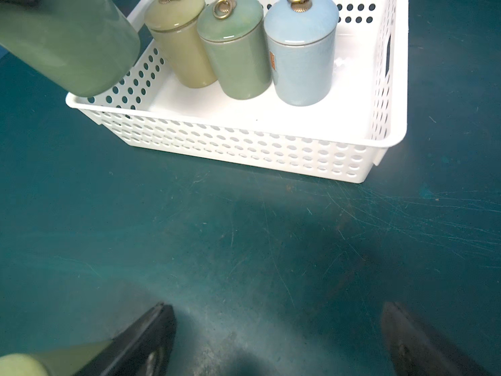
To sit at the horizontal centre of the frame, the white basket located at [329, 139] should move left.
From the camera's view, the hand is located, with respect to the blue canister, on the left.
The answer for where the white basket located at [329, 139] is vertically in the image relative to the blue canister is down.
